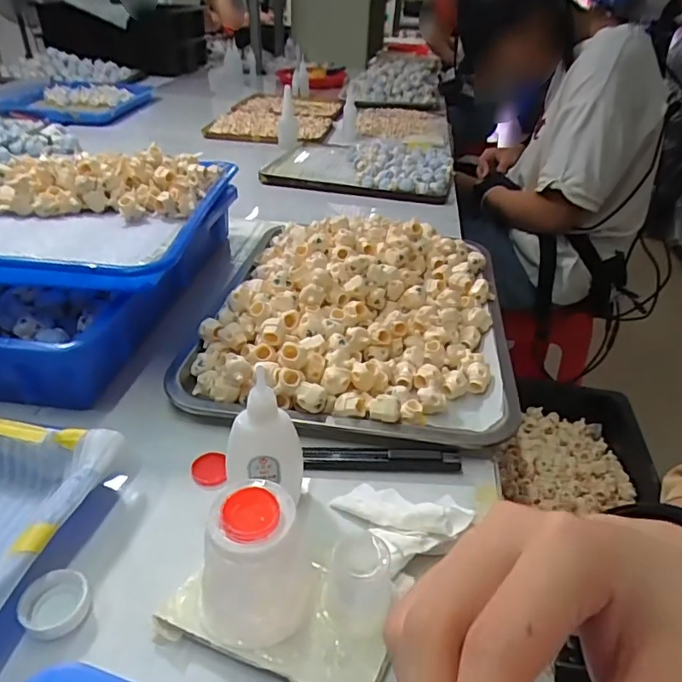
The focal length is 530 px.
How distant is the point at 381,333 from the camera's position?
1.408 feet

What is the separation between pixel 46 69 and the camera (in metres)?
1.267

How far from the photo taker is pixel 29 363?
0.351m

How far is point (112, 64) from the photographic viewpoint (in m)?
1.352

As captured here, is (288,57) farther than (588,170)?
Yes

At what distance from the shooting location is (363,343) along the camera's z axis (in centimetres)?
42.6

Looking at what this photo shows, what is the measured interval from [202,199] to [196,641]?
0.404m

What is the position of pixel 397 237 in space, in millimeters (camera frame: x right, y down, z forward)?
(57, -104, 526)

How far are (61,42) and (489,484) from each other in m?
1.660

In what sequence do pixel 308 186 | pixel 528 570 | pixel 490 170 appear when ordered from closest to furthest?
1. pixel 528 570
2. pixel 308 186
3. pixel 490 170

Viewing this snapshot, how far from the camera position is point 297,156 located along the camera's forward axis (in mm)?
958

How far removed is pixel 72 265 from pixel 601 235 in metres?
0.929

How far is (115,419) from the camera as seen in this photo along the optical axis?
38.4 cm

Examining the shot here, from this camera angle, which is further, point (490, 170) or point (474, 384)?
point (490, 170)

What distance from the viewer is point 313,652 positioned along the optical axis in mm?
243

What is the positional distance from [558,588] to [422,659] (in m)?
0.041

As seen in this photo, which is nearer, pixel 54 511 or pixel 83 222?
pixel 54 511

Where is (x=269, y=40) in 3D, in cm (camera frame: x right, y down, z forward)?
(-23.7, -100.0, 175.2)

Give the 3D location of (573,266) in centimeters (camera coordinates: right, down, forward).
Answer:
(45.4, -14.6, 102.8)

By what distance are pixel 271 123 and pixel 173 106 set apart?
33.7 cm

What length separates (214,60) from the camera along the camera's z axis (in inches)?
66.19

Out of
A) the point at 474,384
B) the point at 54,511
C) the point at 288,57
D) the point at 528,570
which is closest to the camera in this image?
the point at 528,570

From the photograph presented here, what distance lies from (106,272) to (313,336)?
0.153m
